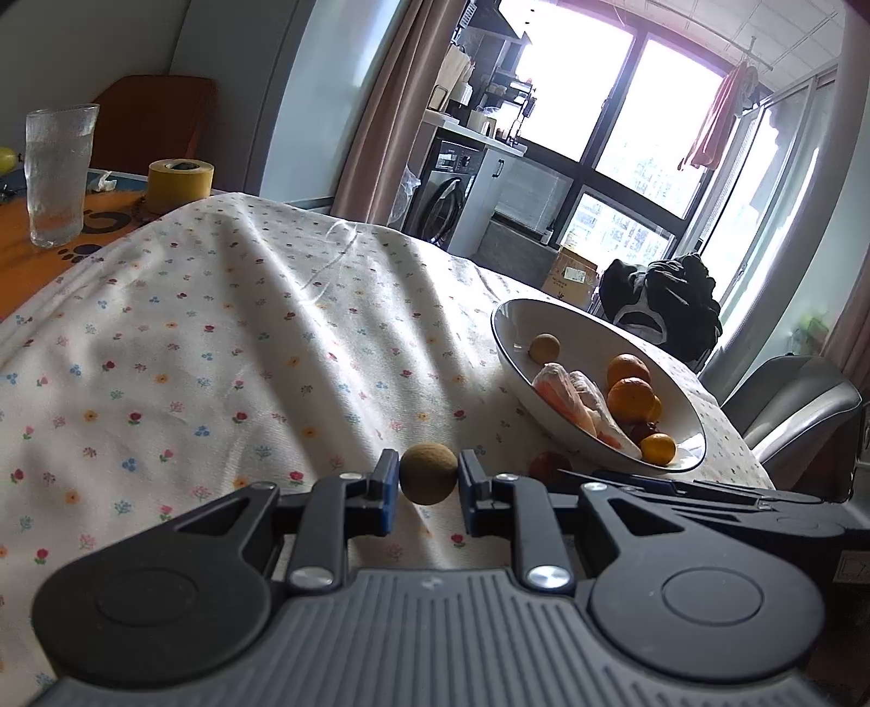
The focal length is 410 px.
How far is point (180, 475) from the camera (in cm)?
15.0
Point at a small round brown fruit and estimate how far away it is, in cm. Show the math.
Location: (429, 473)
Opposite edges: (429, 442), (429, 506)
Apparent size = 506 − 442 = 64 px
True size ≈ 2.3 cm
Depth = focal length × true size ÷ apparent size = 410 × 2.3 ÷ 64 = 14.7 cm
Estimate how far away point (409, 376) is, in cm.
26.8
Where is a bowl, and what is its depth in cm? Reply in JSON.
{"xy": [521, 326], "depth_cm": 34.1}
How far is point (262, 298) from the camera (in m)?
0.268
